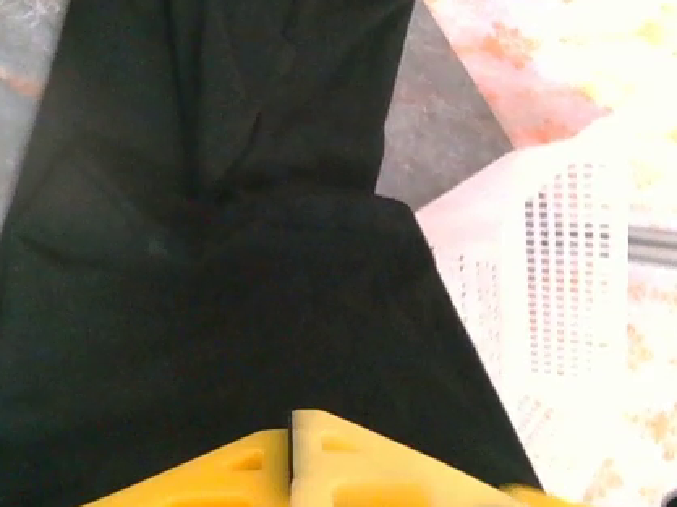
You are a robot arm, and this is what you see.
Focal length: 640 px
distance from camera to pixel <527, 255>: 0.698 m
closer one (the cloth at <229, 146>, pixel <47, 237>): pixel <47, 237>
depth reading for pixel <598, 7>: 0.477 m
